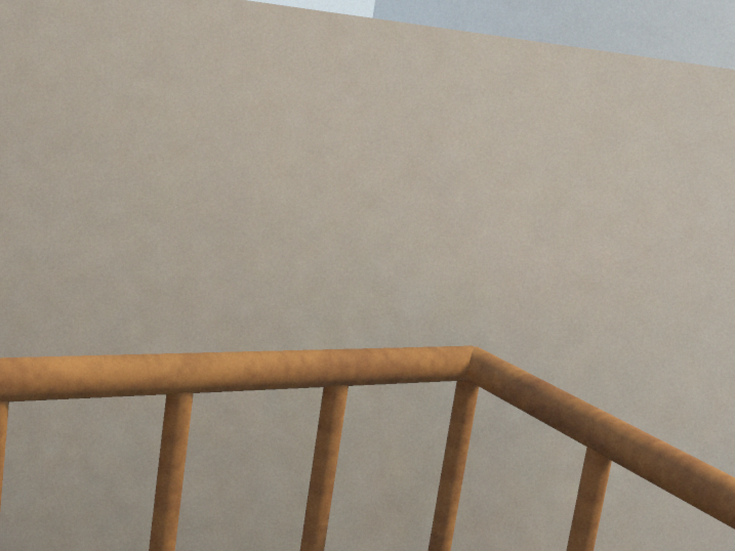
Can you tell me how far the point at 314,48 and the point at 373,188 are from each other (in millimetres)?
49

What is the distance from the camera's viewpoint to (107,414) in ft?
1.275

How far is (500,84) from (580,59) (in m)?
0.026

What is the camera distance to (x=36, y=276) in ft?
1.264

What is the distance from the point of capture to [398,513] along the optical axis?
0.372 meters

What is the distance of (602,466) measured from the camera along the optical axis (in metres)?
0.269

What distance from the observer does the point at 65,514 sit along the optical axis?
400 mm

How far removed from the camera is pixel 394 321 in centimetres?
36.0

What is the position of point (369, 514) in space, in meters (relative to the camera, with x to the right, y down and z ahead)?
(0.001, 0.083, 0.374)

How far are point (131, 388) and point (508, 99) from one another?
15.4cm

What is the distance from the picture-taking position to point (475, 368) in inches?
12.10

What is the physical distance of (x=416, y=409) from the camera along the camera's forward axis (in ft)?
1.193

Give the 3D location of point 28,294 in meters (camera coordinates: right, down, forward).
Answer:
(-0.122, 0.007, 0.387)

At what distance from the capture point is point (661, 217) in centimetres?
33.6

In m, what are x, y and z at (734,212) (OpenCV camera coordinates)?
(0.112, -0.019, 0.331)

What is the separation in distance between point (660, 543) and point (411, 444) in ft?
0.287

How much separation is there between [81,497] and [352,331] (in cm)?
12.3
